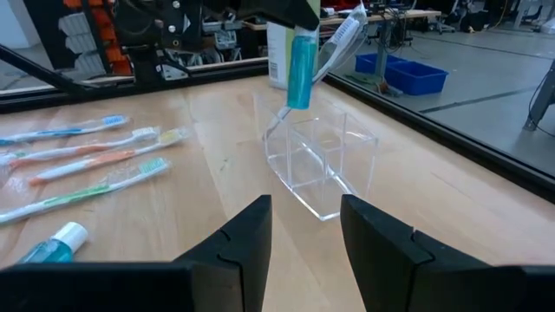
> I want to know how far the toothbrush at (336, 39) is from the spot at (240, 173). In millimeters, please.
roughly 188 mm
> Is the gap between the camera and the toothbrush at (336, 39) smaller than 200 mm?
nope
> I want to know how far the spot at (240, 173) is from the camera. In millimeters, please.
roughly 339 mm
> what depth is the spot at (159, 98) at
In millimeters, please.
roughly 578 mm
